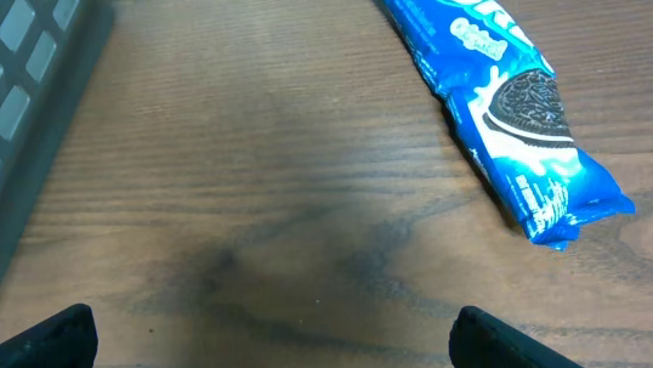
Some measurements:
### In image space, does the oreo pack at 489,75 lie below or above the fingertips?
above

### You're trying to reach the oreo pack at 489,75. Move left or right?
right

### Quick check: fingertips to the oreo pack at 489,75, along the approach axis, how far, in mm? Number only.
127

